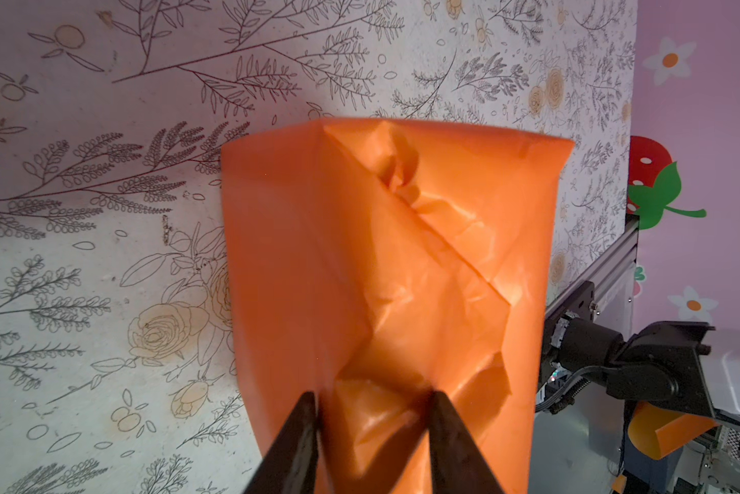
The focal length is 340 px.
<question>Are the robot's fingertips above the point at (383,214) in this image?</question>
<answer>no</answer>
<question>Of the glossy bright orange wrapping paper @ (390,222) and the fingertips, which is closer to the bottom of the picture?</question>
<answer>the fingertips</answer>
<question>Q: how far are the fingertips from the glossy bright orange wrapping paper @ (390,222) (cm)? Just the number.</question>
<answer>5.3</answer>
